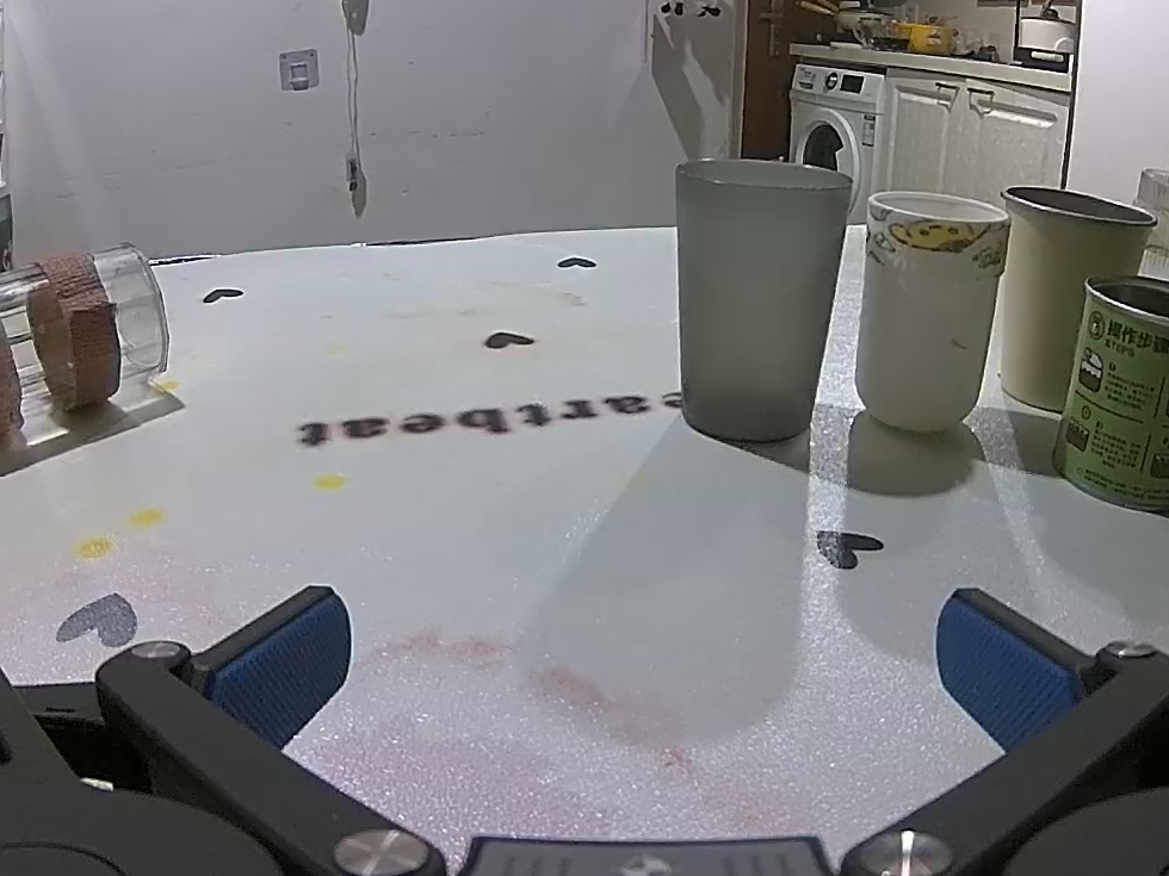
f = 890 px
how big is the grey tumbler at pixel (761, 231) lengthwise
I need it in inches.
5.0 inches or so.

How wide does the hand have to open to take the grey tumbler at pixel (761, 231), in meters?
0.065 meters, roughly.

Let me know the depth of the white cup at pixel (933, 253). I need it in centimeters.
The depth is 35.6 centimeters.

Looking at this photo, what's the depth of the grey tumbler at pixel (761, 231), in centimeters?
Approximately 34.7 centimeters.

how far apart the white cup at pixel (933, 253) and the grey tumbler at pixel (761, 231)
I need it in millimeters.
My estimate is 75 millimeters.

